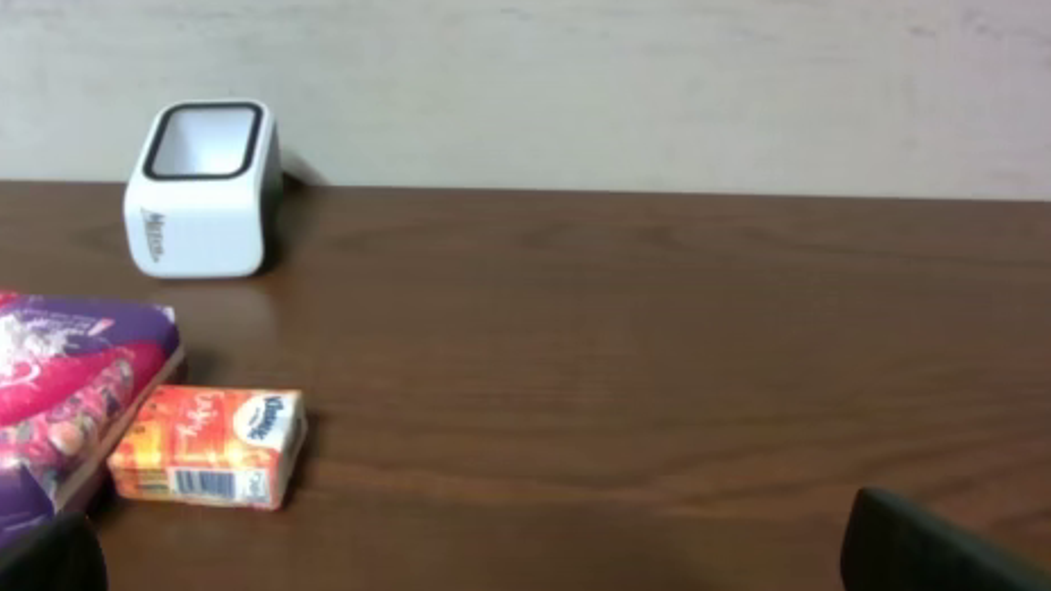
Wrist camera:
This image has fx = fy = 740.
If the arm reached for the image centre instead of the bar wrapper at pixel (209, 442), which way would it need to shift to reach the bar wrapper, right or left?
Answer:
left
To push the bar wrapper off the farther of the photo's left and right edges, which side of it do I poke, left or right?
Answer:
left
